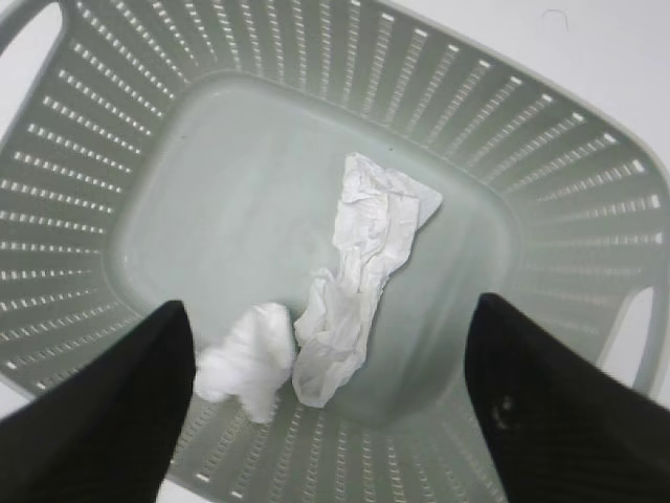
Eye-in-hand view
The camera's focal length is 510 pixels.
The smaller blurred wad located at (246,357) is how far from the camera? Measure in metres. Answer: 0.225
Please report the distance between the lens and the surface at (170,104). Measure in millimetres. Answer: 240
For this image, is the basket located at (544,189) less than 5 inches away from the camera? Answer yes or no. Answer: No.
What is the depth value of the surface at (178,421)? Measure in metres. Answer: 0.111
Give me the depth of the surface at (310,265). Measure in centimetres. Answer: 24.2
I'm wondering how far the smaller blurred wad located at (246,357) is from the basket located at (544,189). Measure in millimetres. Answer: 145
